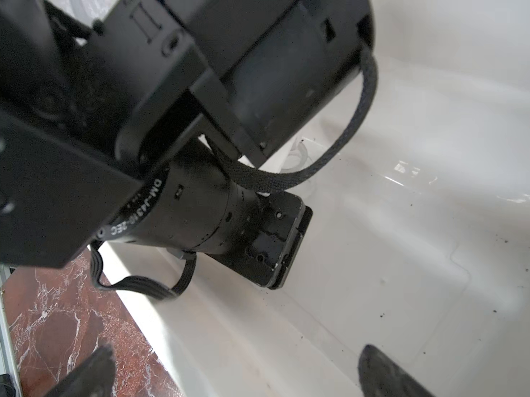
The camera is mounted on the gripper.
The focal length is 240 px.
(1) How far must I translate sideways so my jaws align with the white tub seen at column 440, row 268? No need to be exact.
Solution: 0.19 m right
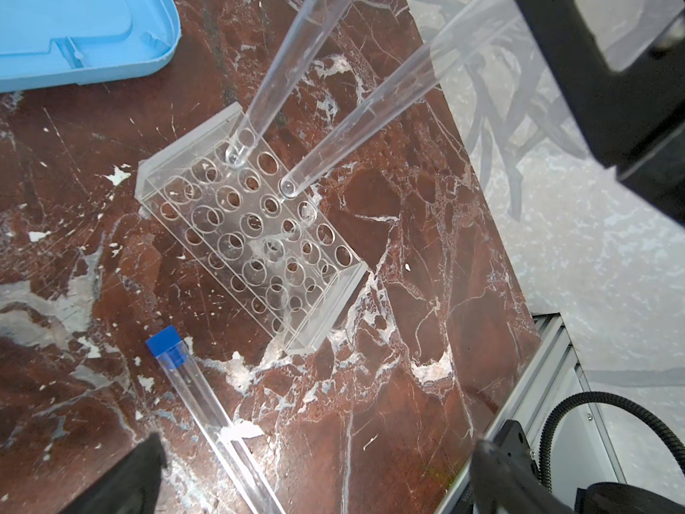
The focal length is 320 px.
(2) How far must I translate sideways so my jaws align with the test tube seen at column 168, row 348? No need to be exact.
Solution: 0.08 m left
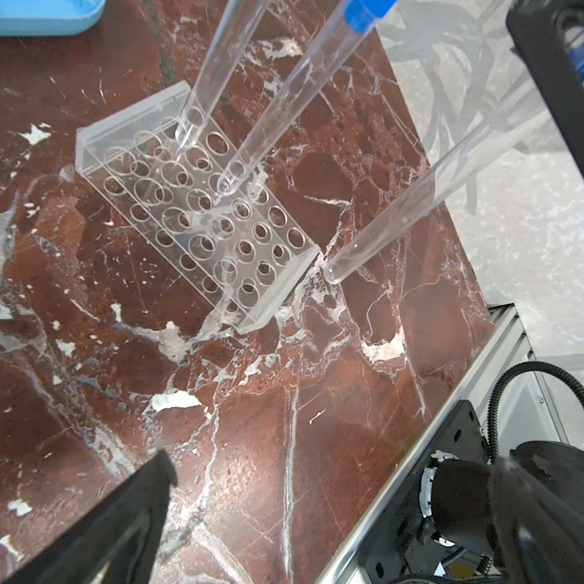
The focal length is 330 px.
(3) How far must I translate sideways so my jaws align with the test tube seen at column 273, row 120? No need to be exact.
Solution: 0.03 m left
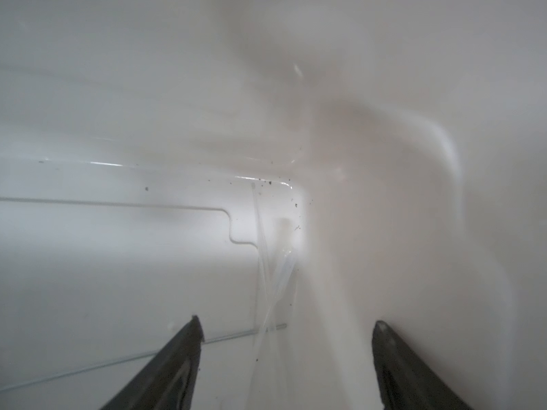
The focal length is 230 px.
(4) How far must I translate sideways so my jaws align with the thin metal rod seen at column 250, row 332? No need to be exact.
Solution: 0.02 m left
